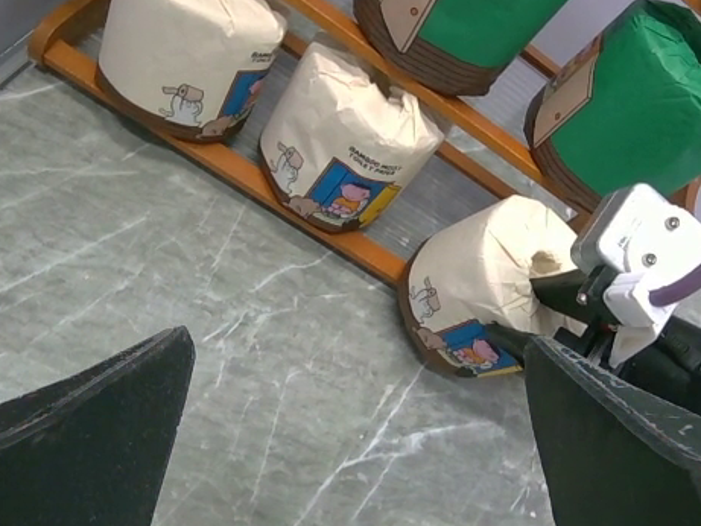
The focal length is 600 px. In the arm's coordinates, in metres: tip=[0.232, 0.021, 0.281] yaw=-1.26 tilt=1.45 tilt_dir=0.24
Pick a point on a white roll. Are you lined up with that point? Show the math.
White roll: pixel (190, 43)
Going straight down, the gripper lands at: (144, 513)
Error right in the picture ≈ -0.050 m (as if seen from straight overhead; perspective puts the point's pixel right of the landing spot)
Error up in the picture ≈ 0.261 m
Picture right, in the arm's axes = (cos(yaw), sin(yaw)) = (cos(-1.26), sin(-1.26)) = (0.306, -0.952)
Picture up, in the arm's axes = (-sin(yaw), cos(yaw)) = (0.952, 0.306)
Move = error right * picture right + error up * picture up = -0.050 * (0.306, -0.952) + 0.261 * (0.952, 0.306) = (0.233, 0.127) m
Goal = tip + move = (0.232, 0.021) + (0.233, 0.127) = (0.465, 0.148) m
Length of the move = sqrt(0.233^2 + 0.127^2) = 0.265 m
Lined up (within 0.02 m)? 0.265 >= 0.02, so no
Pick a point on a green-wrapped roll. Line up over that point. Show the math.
Green-wrapped roll: pixel (650, 105)
Going straight down, the gripper lands at: (144, 513)
Error right in the picture ≈ 0.201 m
Error up in the picture ≈ 0.213 m
Picture right, in the arm's axes = (cos(yaw), sin(yaw)) = (cos(-1.26), sin(-1.26)) = (0.306, -0.952)
Picture up, in the arm's axes = (-sin(yaw), cos(yaw)) = (0.952, 0.306)
Move = error right * picture right + error up * picture up = 0.201 * (0.306, -0.952) + 0.213 * (0.952, 0.306) = (0.264, -0.126) m
Goal = tip + move = (0.232, 0.021) + (0.264, -0.126) = (0.496, -0.105) m
Length of the move = sqrt(0.264^2 + (-0.126)^2) = 0.293 m
Already lined up (within 0.02 m)? 0.293 >= 0.02, so no
